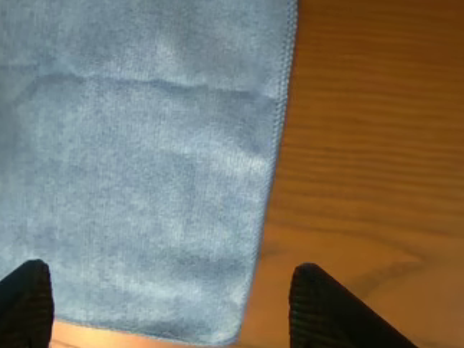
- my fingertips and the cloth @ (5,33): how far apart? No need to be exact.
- 19 cm
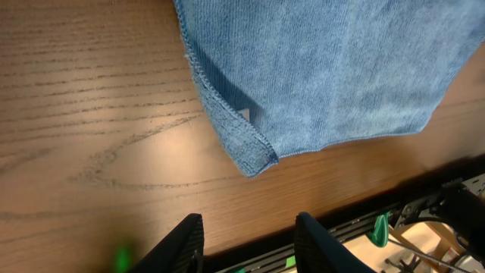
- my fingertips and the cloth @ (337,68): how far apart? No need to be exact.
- 17 cm
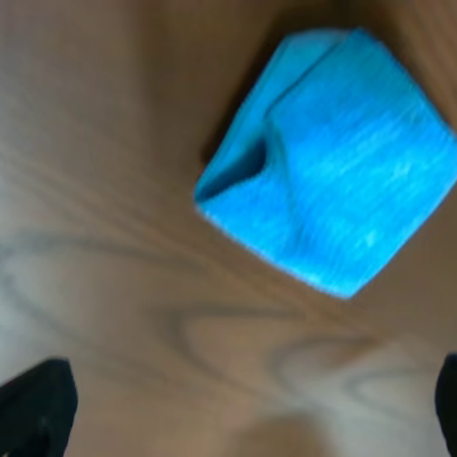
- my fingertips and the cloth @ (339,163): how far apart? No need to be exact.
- 16 cm
